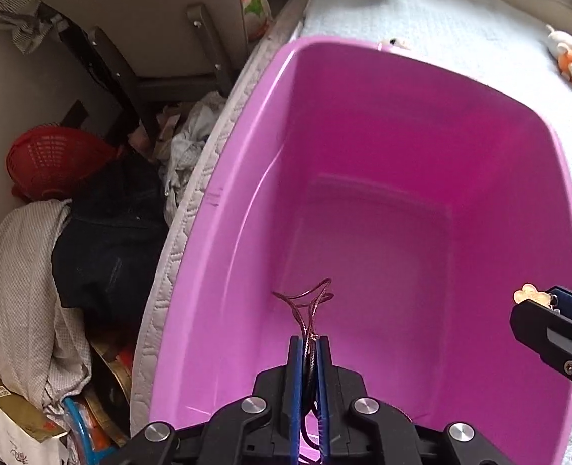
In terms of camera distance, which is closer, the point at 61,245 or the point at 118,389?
the point at 61,245

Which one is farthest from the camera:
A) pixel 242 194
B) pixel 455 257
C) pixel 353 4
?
pixel 353 4

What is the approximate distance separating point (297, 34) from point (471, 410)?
0.638 metres

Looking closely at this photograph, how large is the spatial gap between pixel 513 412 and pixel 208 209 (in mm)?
258

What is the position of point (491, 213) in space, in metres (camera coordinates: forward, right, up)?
(0.272, 0.214, 0.025)

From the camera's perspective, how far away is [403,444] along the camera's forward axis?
5.6 centimetres

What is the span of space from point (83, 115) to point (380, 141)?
113.4 centimetres

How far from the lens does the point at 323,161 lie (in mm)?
351

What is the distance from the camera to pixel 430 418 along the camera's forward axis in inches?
10.33

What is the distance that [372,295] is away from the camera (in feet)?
1.052

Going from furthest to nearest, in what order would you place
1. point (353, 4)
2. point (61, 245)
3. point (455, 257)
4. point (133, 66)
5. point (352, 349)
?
point (133, 66) > point (353, 4) > point (61, 245) > point (455, 257) > point (352, 349)

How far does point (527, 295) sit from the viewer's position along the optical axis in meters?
0.101

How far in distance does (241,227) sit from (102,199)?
50.5cm

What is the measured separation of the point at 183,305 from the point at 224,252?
0.140ft

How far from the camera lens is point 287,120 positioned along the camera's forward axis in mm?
243

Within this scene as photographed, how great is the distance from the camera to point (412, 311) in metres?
0.312

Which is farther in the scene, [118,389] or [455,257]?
[118,389]

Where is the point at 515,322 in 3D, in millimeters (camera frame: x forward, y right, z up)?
(96, 94, -34)

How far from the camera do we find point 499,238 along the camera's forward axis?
24.9cm

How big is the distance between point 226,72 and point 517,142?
567 millimetres

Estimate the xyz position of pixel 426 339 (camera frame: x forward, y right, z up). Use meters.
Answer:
(0.299, 0.154, -0.115)

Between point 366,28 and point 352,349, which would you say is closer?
point 352,349

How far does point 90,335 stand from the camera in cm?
52.8
